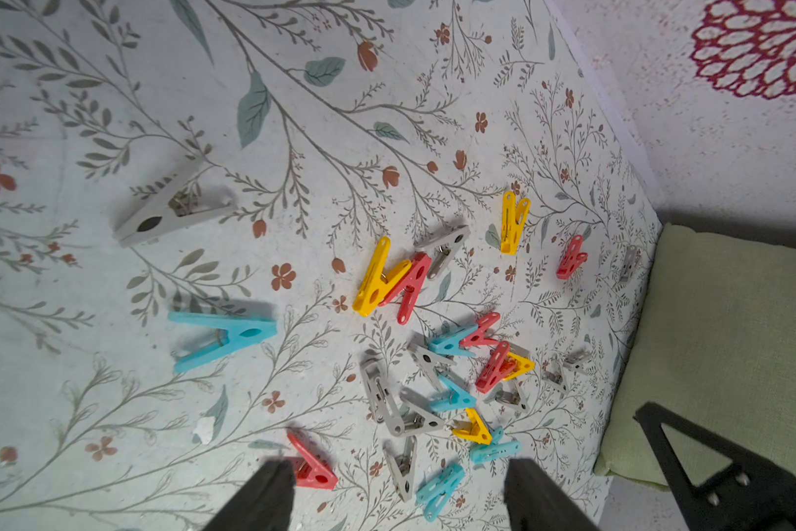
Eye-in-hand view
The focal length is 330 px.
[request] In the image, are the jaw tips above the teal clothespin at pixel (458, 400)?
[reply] no
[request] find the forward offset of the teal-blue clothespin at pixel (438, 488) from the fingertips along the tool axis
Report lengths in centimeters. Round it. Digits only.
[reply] 14
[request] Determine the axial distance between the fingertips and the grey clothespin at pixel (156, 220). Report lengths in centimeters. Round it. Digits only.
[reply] 10
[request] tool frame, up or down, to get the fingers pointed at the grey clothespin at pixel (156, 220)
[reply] up
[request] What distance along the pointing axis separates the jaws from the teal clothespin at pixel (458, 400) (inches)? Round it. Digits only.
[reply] 7
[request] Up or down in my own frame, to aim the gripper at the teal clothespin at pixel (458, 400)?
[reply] down
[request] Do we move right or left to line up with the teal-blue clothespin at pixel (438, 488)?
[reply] right
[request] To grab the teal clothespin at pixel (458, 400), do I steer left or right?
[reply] right
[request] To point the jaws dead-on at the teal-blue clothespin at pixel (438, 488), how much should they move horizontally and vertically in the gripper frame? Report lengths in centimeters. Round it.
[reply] right 3, down 22
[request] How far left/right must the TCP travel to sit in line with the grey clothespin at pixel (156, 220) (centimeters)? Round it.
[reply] left 12
